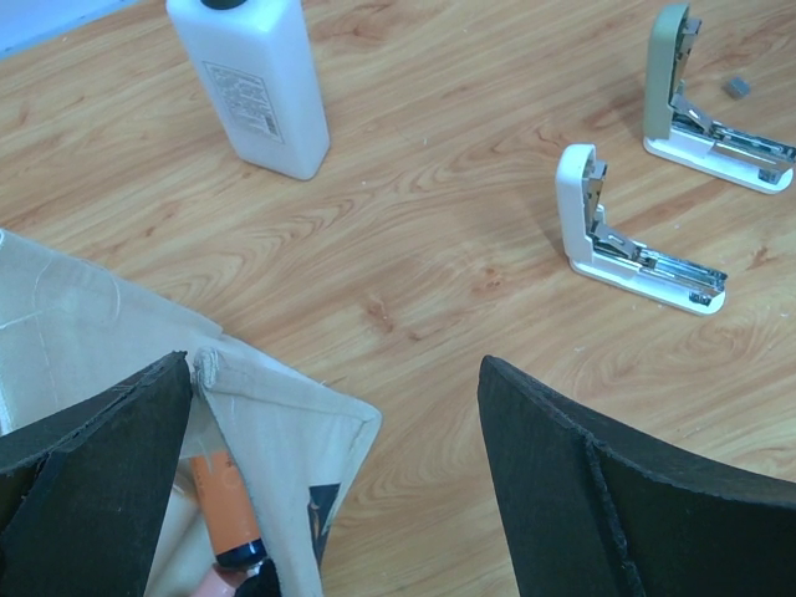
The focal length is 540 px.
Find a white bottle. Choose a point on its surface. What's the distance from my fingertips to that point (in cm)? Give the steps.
Where the fingertips would meet: at (333, 366), depth ~ 14.9 cm
White bottle: at (245, 40), depth ~ 31.8 cm
Ahead = object depth - fingertip depth = 31.8 - 14.9 = 16.9 cm
Right of the fingertips ~ -5.4 cm
Down from the fingertips ~ -17.4 cm
Distance = sqrt(ahead**2 + right**2 + down**2) = sqrt(16.9**2 + (-5.4)**2 + (-17.4)**2) = 24.9 cm
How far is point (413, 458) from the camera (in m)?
0.372
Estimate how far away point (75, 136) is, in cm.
50.3
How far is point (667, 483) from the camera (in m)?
0.068
